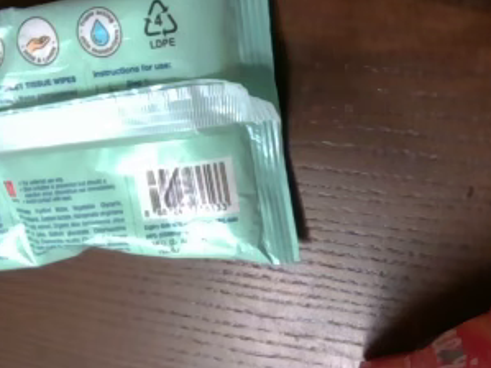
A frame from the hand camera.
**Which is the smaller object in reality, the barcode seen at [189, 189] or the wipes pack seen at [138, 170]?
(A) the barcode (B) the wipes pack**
(A) the barcode

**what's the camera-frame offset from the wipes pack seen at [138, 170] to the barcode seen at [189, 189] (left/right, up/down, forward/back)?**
Right by 15 mm, down by 6 mm, back by 0 mm.

